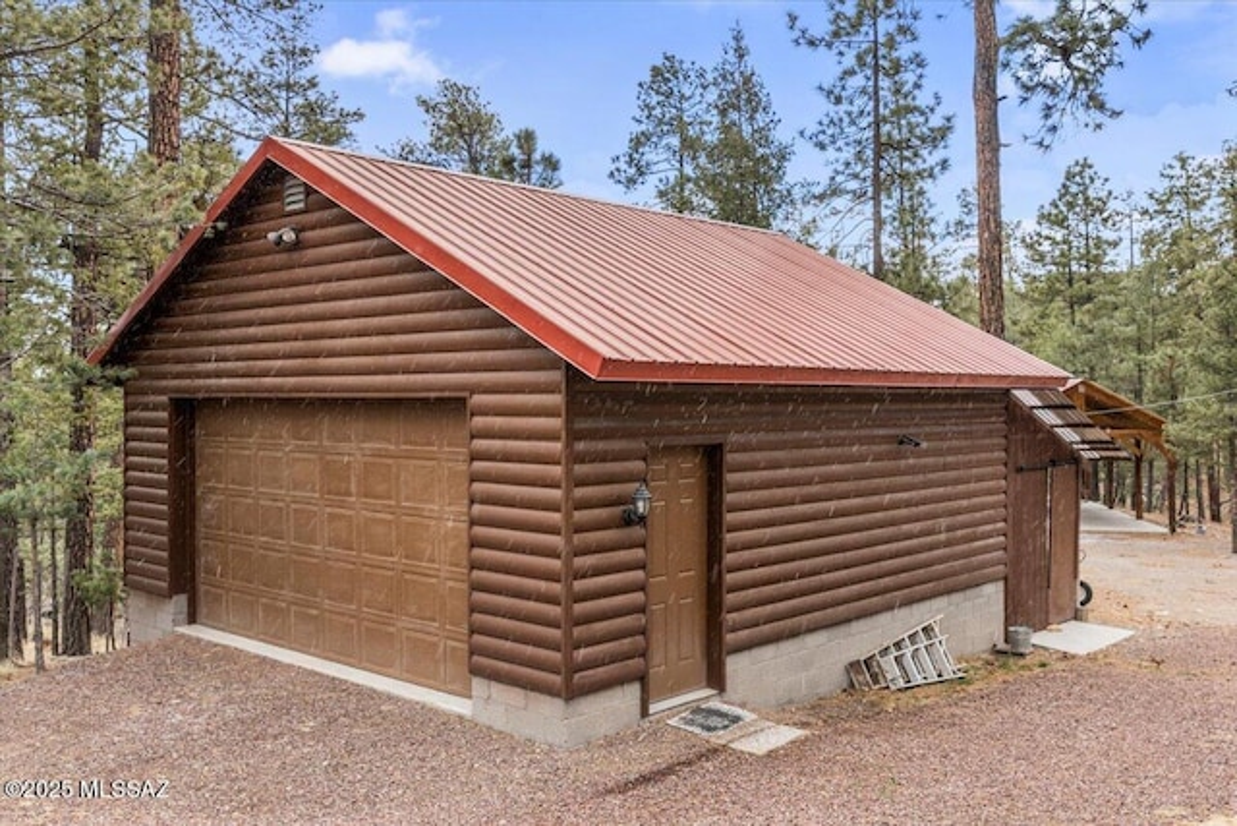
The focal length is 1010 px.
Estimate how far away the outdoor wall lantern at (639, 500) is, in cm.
692.4
